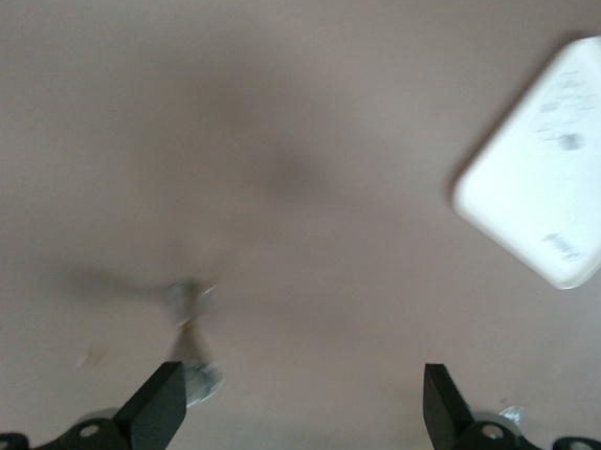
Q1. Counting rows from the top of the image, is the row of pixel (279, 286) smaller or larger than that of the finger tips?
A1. The row number is smaller for pixel (279, 286).

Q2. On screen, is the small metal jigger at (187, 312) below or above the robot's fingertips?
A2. The small metal jigger at (187, 312) appears above the robot's fingertips in the image.

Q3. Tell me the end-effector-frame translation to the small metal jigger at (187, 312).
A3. Move 13.9 centimetres to the left, 4.2 centimetres down and 25.9 centimetres forward.

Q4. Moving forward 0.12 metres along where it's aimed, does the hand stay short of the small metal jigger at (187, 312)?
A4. yes

